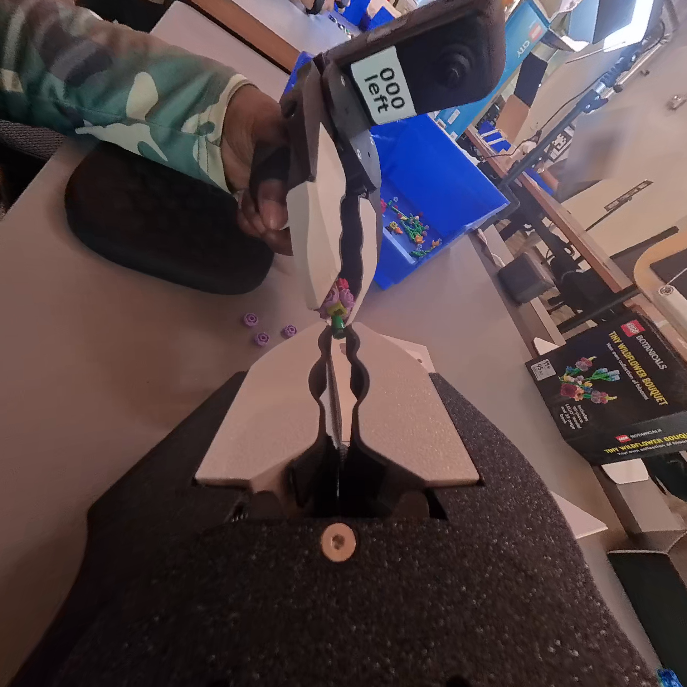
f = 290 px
- camera range to the spot at [282, 262]: 252 mm
- the spot at [238, 122] depth (from camera): 175 mm
- the spot at [115, 325] camera range: 155 mm
- the spot at [595, 252] camera range: 1633 mm
- distance from camera to the spot at [326, 631]: 41 mm
- the spot at [367, 212] depth value: 182 mm
